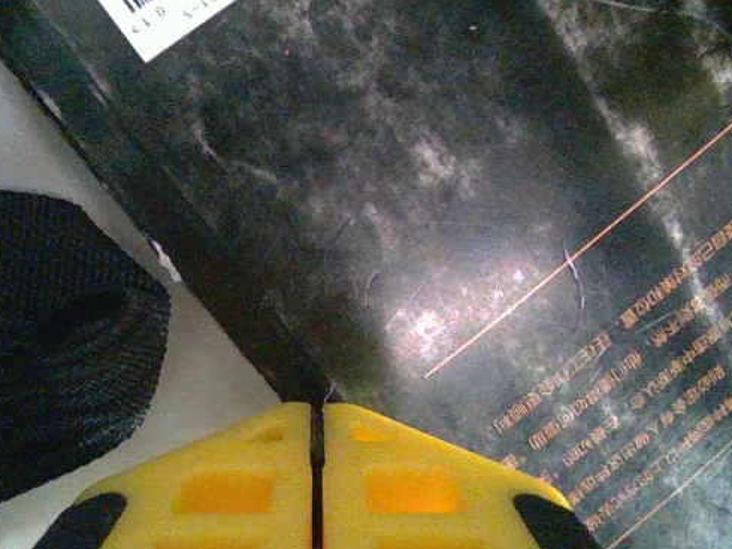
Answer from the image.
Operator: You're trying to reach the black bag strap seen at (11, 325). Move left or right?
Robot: Should be left.
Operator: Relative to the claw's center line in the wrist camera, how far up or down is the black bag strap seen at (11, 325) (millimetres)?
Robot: Approximately 21 mm up.
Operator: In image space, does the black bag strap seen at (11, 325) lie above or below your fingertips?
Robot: In the photo, the black bag strap seen at (11, 325) is above the fingertips.
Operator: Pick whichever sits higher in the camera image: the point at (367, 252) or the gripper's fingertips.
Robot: In the camera image, the point at (367, 252) appears higher than the gripper's fingertips.
